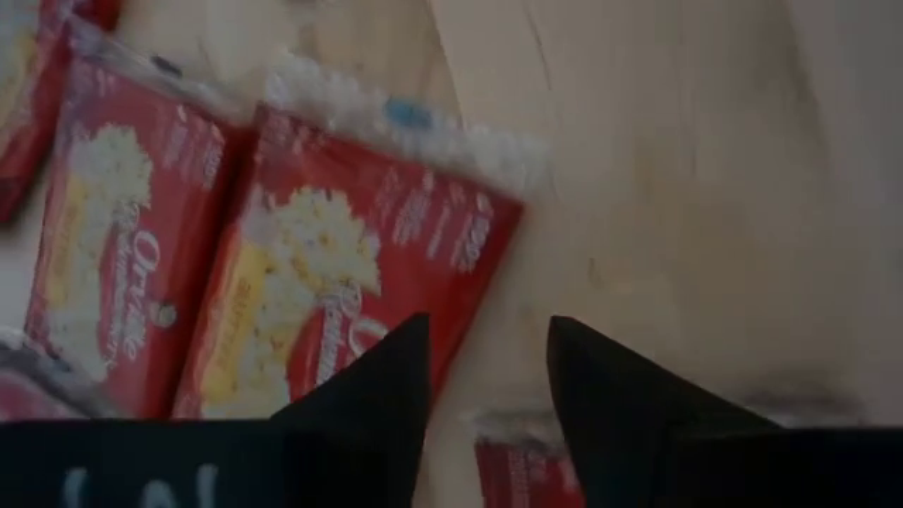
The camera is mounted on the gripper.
Q1. hey, could you tell me where the red popcorn packet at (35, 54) is compared to the gripper's fingertips? i'd like x, y, z in cm, with the camera's axes being x right, y down, z forward.
A1. (-20.6, -11.5, 10.2)

